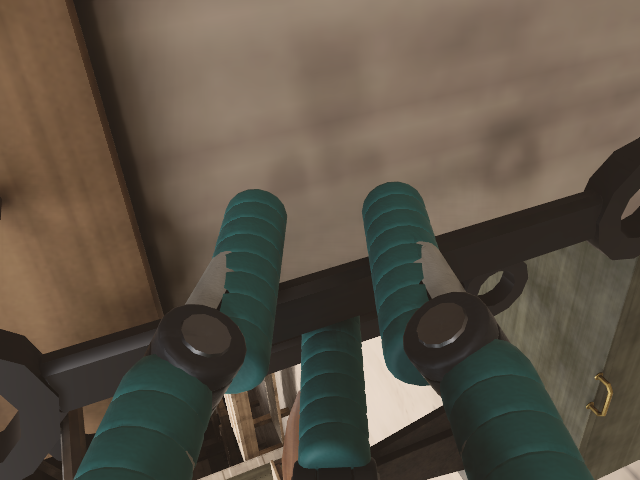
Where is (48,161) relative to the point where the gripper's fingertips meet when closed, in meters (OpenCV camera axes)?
(-0.084, -0.031, 0.051)

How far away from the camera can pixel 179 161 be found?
0.702 feet

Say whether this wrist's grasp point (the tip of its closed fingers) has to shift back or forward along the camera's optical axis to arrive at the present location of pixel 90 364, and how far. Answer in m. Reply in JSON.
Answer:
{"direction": "back", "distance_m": 0.019}

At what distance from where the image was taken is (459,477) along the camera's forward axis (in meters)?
3.432

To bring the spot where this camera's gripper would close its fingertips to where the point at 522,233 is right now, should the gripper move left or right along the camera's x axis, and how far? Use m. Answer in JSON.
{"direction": "right", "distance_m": 0.046}

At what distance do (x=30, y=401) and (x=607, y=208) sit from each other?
134 millimetres

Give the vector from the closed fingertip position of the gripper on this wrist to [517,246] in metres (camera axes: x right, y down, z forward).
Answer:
(0.045, -0.006, 0.011)

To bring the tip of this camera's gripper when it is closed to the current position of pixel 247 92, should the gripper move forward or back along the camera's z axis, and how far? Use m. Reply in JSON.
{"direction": "forward", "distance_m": 0.080}

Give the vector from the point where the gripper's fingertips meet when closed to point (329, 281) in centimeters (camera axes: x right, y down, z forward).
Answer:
(0.0, 0.2, -0.5)

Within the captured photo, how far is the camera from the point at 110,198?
0.194 metres

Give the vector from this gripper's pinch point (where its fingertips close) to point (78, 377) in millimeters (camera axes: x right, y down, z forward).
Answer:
(-47, 19, -18)

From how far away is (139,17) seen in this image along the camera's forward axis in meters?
0.184

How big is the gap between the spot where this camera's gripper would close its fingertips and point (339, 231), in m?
0.131

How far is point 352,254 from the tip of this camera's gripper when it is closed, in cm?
14.1

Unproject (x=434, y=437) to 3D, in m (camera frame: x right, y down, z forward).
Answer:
(0.555, 0.958, 2.869)

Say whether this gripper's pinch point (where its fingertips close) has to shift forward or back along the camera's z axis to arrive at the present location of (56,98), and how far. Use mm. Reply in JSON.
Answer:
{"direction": "forward", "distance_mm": 42}

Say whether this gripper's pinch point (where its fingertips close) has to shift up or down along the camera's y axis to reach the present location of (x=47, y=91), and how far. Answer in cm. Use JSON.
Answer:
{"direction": "up", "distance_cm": 5.0}

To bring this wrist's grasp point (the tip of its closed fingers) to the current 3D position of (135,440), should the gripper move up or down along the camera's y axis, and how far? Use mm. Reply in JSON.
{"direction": "down", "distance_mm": 17}
